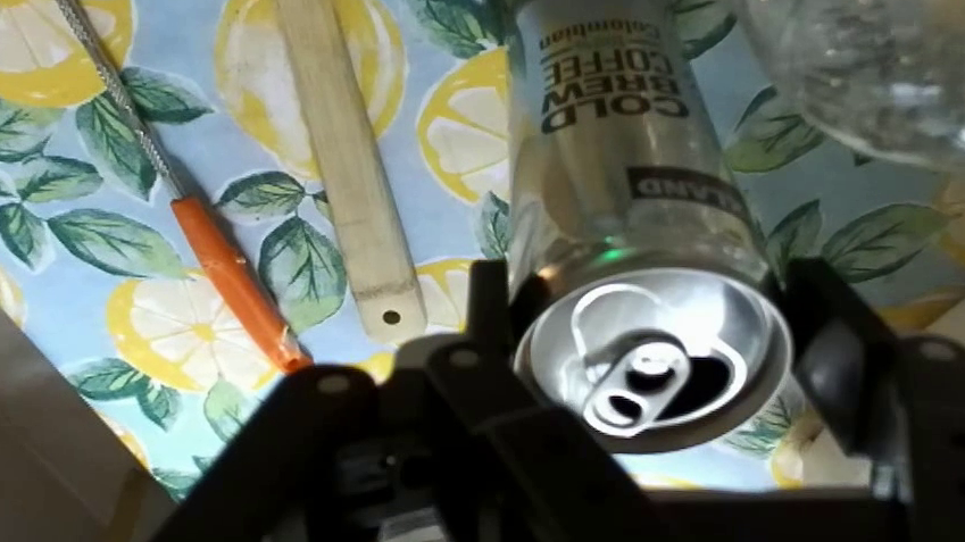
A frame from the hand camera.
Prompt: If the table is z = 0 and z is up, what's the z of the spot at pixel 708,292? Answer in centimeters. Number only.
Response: 15.1

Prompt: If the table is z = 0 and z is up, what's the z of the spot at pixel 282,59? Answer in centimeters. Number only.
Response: 0.0

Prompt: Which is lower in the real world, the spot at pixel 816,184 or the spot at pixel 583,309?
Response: spot at pixel 816,184

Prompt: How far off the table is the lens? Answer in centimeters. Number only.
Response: 27.4

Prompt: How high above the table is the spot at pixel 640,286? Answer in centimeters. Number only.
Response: 15.1

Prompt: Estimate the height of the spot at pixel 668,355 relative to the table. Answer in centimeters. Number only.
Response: 15.5

